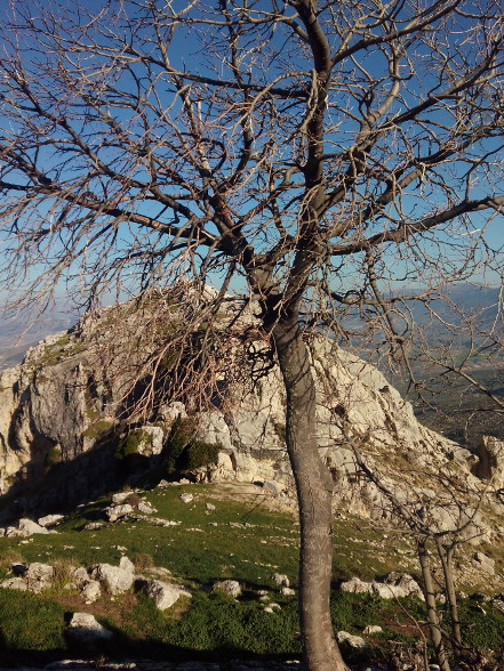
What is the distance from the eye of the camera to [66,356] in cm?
4235

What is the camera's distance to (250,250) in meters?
5.40

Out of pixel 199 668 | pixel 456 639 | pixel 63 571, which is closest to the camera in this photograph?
pixel 456 639

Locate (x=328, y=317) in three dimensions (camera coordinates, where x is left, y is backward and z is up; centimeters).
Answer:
(-73, -469, 17)

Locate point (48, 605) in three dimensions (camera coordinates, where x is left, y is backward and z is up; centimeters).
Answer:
(413, -1025, -549)

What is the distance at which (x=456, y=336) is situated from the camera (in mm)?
5343

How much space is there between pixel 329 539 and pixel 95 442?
34105 mm

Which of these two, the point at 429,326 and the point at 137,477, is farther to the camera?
the point at 137,477

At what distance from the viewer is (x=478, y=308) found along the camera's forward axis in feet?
17.4

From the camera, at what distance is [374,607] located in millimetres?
11913

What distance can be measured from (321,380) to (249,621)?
7450 mm

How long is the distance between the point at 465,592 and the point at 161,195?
16252mm

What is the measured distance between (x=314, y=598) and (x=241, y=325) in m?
3.06

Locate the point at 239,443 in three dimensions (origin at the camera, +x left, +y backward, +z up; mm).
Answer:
(692, -27469, -5970)

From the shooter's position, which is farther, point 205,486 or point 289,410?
point 205,486

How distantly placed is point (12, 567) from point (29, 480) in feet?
110

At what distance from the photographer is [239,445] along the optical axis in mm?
27363

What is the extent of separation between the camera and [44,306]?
4827mm

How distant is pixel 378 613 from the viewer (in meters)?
11.7

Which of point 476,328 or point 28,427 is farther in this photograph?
point 28,427

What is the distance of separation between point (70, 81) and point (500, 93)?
4.26m

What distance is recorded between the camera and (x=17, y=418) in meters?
43.1

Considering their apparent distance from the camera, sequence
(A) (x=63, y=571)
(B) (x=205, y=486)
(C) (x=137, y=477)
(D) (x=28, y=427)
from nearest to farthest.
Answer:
1. (A) (x=63, y=571)
2. (B) (x=205, y=486)
3. (C) (x=137, y=477)
4. (D) (x=28, y=427)
